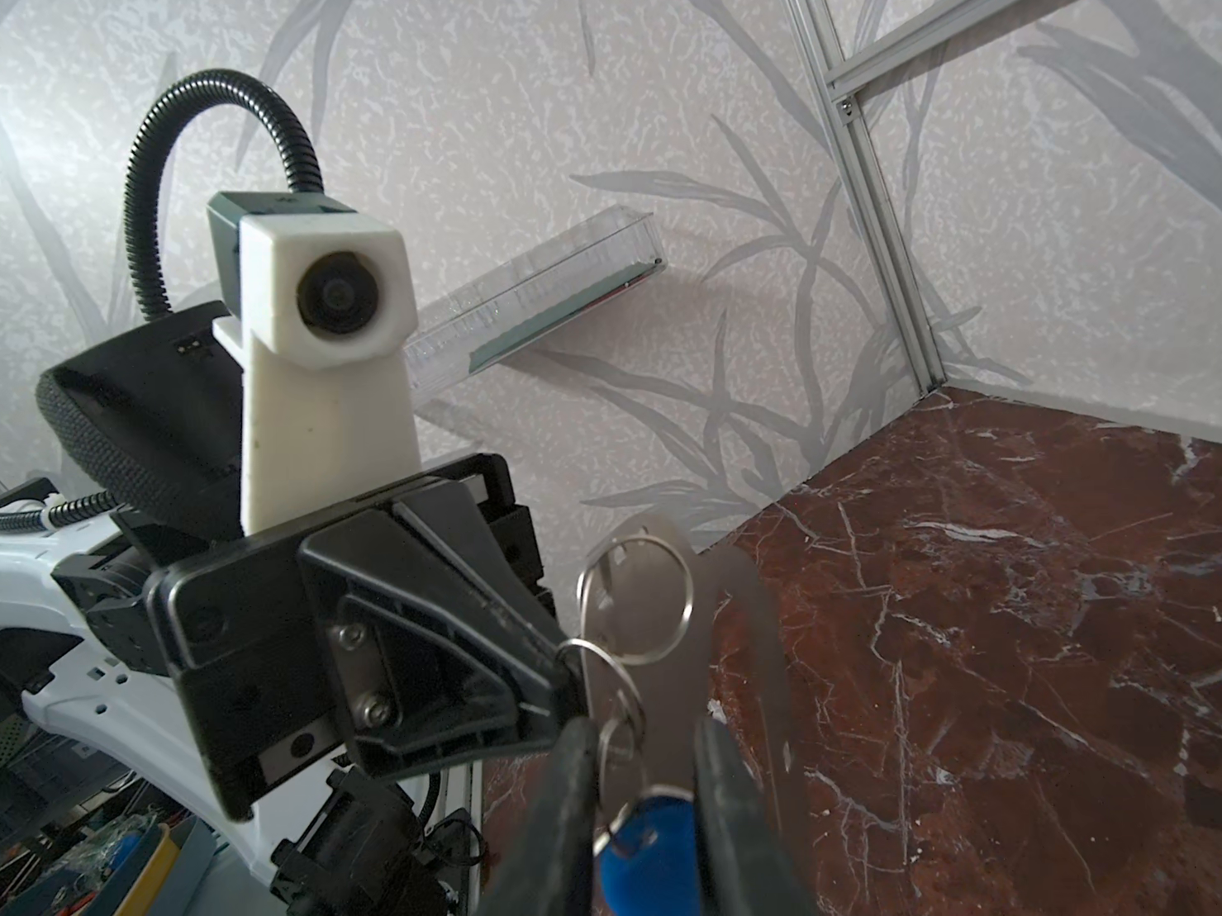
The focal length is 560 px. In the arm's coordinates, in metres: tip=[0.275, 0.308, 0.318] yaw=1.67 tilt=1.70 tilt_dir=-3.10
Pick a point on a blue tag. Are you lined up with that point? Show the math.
Blue tag: at (650, 883)
Spot straight below the gripper: (653, 779)
Gap right in the image ≈ -0.003 m
Gap up in the image ≈ -0.012 m
Image right, in the arm's axes = (cos(yaw), sin(yaw)) = (cos(1.67), sin(1.67)) = (-0.099, 0.995)
Image up, in the arm's axes = (-sin(yaw), cos(yaw)) = (-0.995, -0.099)
Move = gap right × image right + gap up × image up = -0.003 × (-0.099, 0.995) + (-0.012) × (-0.995, -0.099) = (0.012, -0.002) m
Goal = tip + move = (0.275, 0.308) + (0.012, -0.002) = (0.287, 0.306) m
Length of the move = √(0.012² + (-0.002)²) = 0.012 m
Lined up (within 0.02 m)? 0.012 < 0.02, so yes
